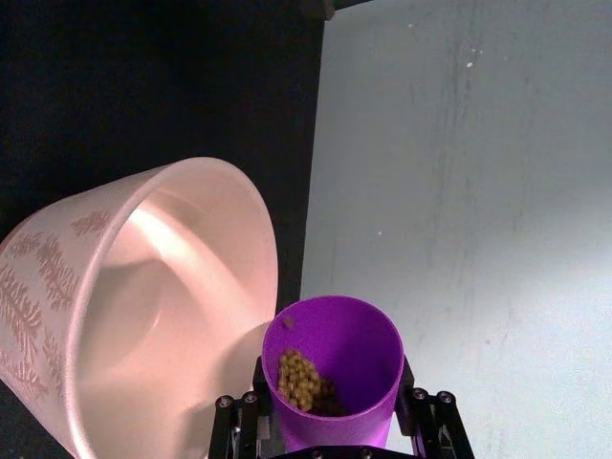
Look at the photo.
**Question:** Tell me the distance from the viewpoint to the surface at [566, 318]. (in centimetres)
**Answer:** Approx. 61.8 cm

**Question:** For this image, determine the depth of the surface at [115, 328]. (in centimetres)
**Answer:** Approx. 19.6 cm

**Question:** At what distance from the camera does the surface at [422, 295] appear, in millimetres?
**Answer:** Approx. 698 mm

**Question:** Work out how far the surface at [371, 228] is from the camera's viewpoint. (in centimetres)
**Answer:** Approx. 73.5 cm

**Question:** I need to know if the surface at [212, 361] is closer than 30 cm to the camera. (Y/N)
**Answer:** Y

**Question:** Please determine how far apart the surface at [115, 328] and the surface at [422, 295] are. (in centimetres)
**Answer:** Approx. 59.8 cm

